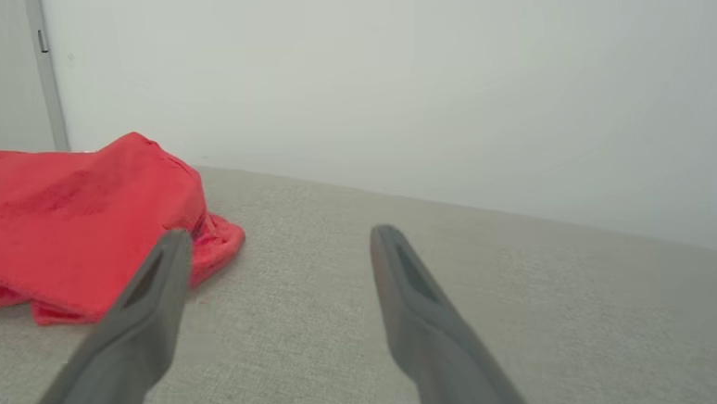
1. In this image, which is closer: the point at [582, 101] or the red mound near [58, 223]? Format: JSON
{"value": "red mound near [58, 223]"}
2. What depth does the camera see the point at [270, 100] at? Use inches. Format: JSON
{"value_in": 27.0}
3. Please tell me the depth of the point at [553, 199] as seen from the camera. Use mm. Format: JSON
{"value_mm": 685}
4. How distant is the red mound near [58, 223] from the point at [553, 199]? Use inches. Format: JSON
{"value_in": 24.6}
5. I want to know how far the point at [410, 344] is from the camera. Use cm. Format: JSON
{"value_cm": 8.0}
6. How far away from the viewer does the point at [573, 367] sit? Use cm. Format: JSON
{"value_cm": 29.6}
